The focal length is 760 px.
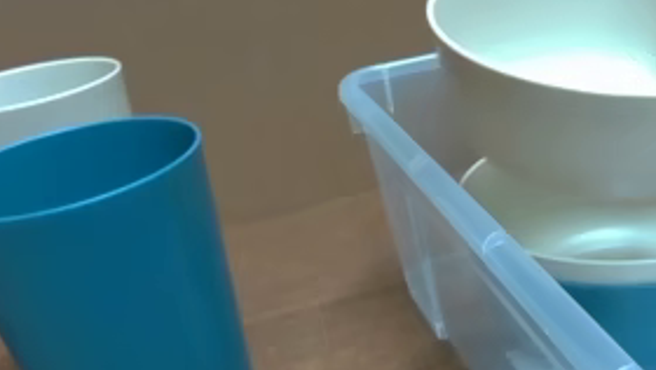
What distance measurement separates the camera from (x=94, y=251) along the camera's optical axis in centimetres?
25.3

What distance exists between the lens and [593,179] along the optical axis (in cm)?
29.2

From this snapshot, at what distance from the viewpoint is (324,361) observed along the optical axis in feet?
1.41

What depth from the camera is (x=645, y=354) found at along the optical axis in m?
0.33

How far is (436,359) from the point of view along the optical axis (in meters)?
0.41

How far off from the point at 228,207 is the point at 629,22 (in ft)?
1.15

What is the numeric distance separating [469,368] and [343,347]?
0.08m

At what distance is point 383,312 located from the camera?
0.46m

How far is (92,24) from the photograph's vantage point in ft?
1.83

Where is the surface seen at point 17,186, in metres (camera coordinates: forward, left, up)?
(0.313, 0.114, -0.001)

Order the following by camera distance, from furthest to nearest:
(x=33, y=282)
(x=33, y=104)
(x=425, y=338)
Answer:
(x=425, y=338)
(x=33, y=104)
(x=33, y=282)

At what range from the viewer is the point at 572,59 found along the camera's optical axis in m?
0.39

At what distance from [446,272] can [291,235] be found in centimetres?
24.3

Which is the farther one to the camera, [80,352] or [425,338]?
[425,338]

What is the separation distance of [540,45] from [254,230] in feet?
0.97

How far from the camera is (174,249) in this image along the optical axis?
26.8 centimetres

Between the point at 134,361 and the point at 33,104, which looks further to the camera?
the point at 33,104

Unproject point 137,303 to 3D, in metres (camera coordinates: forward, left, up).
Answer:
(0.265, 0.062, -0.040)

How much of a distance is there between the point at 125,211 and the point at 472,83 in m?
0.14

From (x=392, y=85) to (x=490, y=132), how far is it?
140 millimetres

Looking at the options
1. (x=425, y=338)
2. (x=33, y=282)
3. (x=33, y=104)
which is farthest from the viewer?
(x=425, y=338)

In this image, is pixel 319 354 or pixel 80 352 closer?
pixel 80 352

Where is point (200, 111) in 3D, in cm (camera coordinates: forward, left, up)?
(59.3, 9.0, 5.3)
